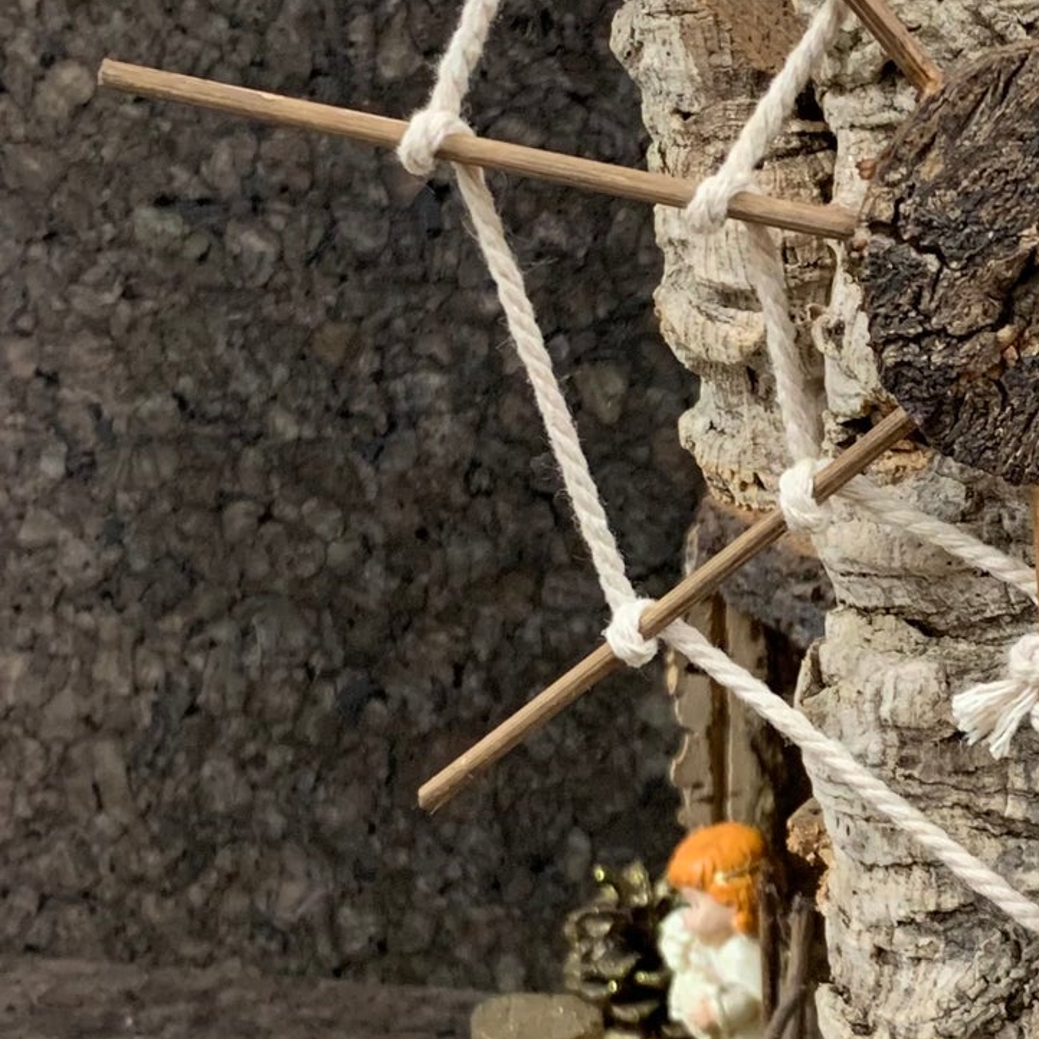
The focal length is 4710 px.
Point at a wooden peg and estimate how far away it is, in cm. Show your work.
Pixel: (472, 151)
Opposite edges: (98, 75), (854, 228)
Span in pixels = √((854 − 98)² + (228 − 75)²) = 771 px
Real span ≈ 7.4 cm
Depth = focal length × real span ÷ span in pixels = 4710 × 7.4 ÷ 771 = 45.2 cm
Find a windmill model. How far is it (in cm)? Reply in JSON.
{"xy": [1031, 481], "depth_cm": 45.3}
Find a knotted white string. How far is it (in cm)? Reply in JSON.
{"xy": [1033, 661], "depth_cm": 45.9}
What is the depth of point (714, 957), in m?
0.634
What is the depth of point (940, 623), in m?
0.489
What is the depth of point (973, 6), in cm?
46.9
